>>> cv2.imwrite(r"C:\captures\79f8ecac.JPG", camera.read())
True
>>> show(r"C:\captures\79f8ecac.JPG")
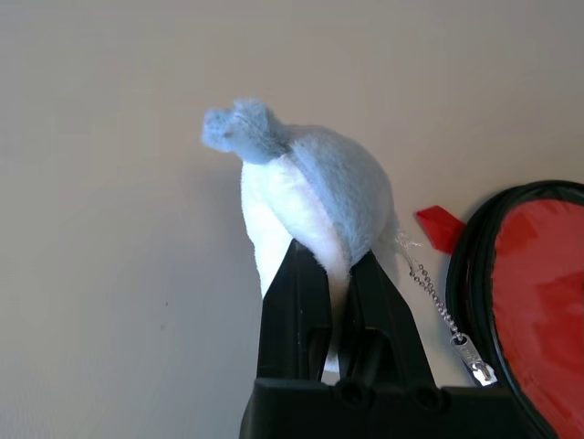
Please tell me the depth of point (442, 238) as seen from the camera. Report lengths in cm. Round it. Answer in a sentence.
Its depth is about 22 centimeters.
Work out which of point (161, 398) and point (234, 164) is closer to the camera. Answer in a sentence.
Pretty sure it's point (161, 398).
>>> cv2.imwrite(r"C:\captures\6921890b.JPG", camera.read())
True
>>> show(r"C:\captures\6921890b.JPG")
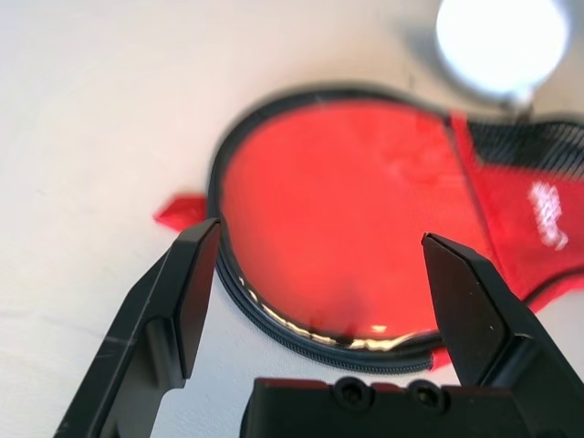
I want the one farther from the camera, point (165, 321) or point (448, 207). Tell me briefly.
point (448, 207)
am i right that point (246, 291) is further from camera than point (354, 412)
yes
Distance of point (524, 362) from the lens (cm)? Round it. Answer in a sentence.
It's about 8 centimeters away.
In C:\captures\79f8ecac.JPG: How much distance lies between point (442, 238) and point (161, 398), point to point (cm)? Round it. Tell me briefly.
Roughly 18 centimeters in a straight line.
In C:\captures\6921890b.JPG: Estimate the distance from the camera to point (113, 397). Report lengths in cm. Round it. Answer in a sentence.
The depth is 6 centimeters.
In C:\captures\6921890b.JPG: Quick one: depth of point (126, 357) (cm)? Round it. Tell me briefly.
Looks like 7 centimeters.
